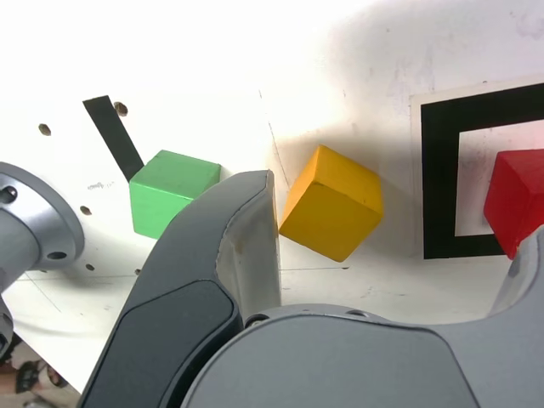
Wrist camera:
red cube (x, y): (520,211)
narrow black strip (x, y): (112,137)
green cube position in the image: (167,189)
true distance pixel (196,271) to the yellow cube at (331,214): 100 mm.
